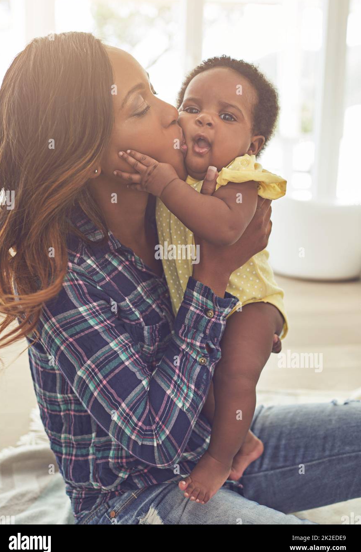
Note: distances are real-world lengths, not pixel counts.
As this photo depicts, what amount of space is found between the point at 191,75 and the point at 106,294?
2.25 feet

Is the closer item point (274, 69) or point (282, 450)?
point (282, 450)

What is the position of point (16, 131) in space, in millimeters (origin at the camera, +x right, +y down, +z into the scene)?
(-281, -247, 949)

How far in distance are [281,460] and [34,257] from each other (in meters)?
0.71

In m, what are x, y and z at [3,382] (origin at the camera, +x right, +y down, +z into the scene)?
(-0.77, 0.46, 2.41)

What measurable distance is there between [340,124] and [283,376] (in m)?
3.31

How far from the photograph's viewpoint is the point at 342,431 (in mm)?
1258

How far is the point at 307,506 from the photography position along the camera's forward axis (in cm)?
124

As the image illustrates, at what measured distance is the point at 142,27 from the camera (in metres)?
4.72

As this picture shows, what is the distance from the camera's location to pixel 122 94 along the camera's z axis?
99 cm

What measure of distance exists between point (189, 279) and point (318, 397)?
1.50m

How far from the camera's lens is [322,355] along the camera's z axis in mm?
2827

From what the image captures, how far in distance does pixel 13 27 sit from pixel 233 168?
157 inches

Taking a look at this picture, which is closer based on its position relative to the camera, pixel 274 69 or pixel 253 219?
pixel 253 219

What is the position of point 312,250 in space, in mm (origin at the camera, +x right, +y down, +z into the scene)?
(996, -191, 4212)

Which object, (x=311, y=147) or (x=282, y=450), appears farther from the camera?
(x=311, y=147)

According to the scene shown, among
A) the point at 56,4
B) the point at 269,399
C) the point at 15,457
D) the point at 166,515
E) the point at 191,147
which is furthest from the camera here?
the point at 56,4

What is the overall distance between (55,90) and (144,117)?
17 centimetres

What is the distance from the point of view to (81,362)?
941mm

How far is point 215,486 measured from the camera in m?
1.04

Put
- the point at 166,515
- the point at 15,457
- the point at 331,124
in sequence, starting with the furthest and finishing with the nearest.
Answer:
the point at 331,124 → the point at 15,457 → the point at 166,515

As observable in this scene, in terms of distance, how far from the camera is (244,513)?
0.99 metres

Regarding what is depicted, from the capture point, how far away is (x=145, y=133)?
1.03 meters
